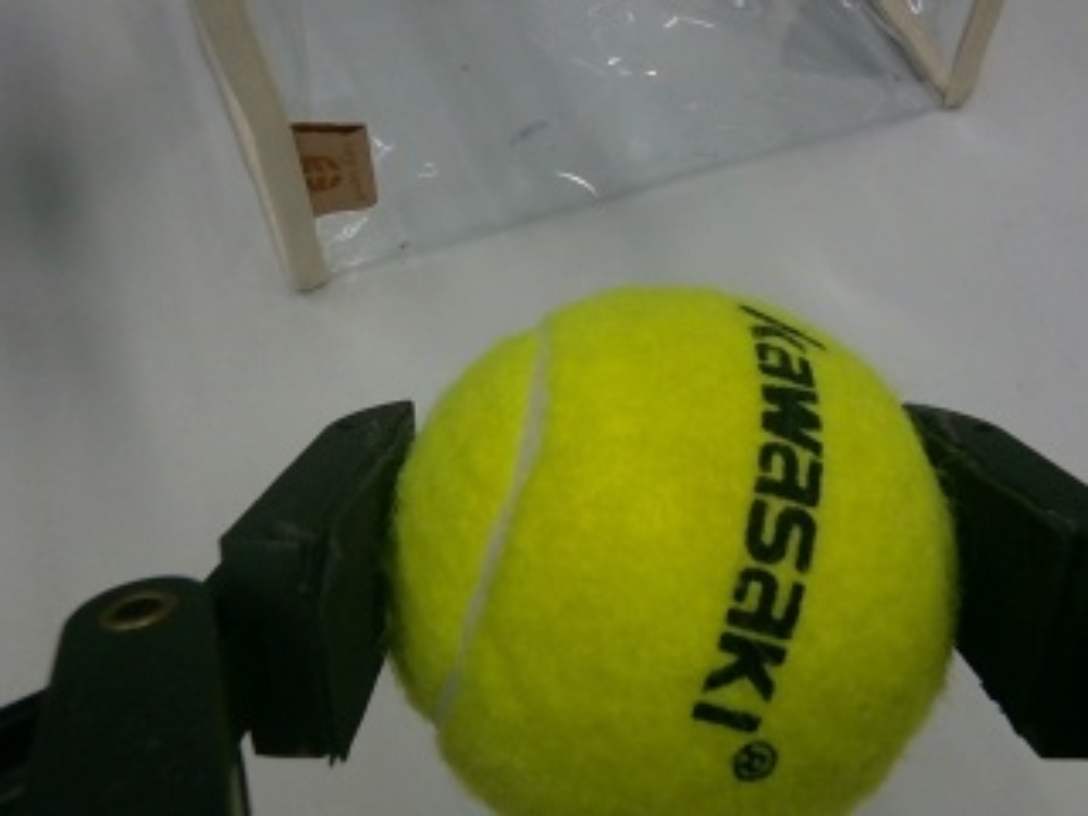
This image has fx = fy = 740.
1. If the photo is rotated 90 degrees clockwise, which ends up farther left: the ball or the small tag located at 324,164?
the ball
2. Towing the ball and the small tag located at 324,164 away from the lens together, is the small tag located at 324,164 the trailing one?
no
3. Would moving the gripper rightward in the image take it from the ball toward the small tag located at 324,164?
no
4. Suppose a robot must pull the small tag located at 324,164, not push it, so it ends up further off-centre in the image. Which side of the small tag located at 324,164 should the gripper hold, right or left?
left
5. Under the rule 'ignore the small tag located at 324,164 unless it is the farther of it and the ball from the lens', is the small tag located at 324,164 ignored?
no
